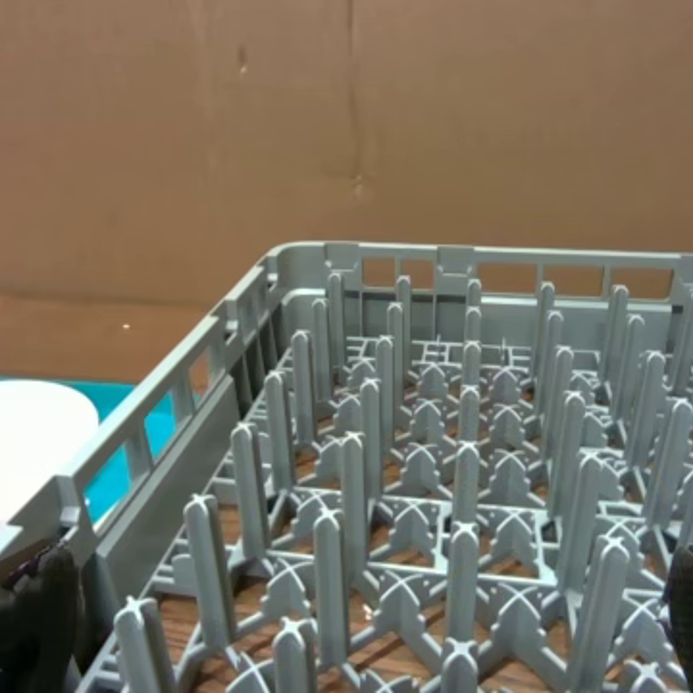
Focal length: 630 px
Q: how much further forward from the fingertips to the grey dish rack near column 536, row 480
(in cm) Number only.
A: 24.4
Q: How much left-right adjustment before the fingers are lined up with the grey dish rack near column 536, row 480, in cm?
A: right by 9.8
